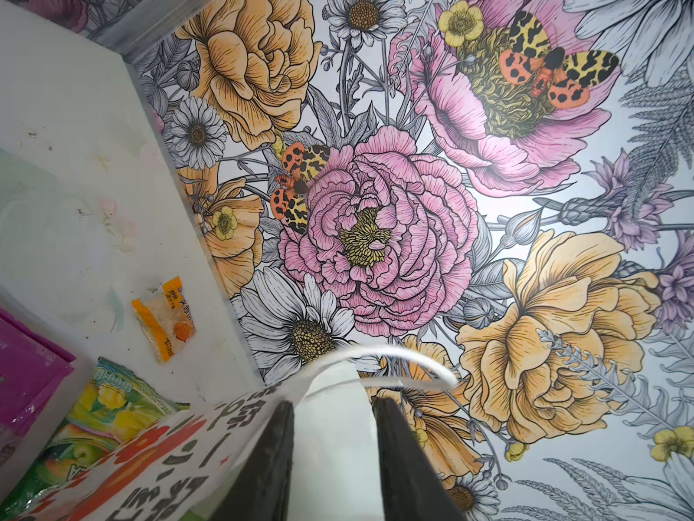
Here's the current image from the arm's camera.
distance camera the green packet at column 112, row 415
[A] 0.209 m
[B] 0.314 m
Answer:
B
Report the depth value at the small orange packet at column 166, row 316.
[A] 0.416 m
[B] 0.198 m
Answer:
A
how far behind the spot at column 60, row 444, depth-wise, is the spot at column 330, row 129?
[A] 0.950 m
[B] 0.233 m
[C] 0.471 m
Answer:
B
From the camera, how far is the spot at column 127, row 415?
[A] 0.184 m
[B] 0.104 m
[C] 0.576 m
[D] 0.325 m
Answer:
D
